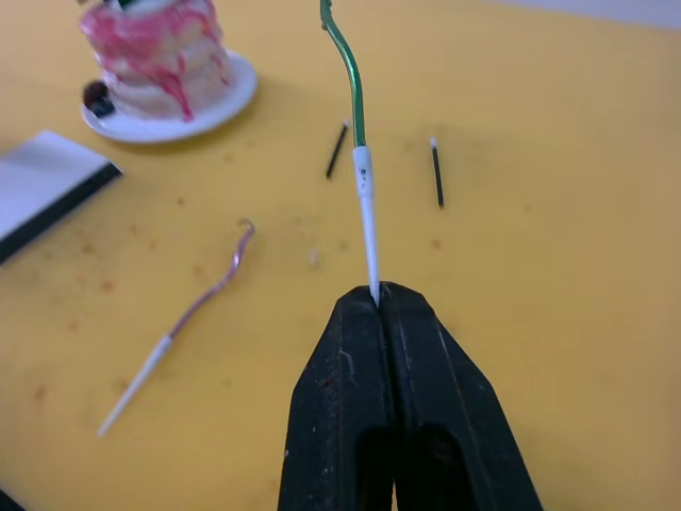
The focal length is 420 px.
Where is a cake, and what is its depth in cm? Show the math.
Position in the image: (160, 52)
Endpoints: (97, 60), (228, 60)
Size in the image = 228 - 97 = 131 px
Physical size ≈ 7.8 cm
Depth = focal length · physical size / size in the image = 420 · 7.8 / 131 = 25.0 cm
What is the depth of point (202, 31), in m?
0.242
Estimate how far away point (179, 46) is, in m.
0.238
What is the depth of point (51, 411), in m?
0.175
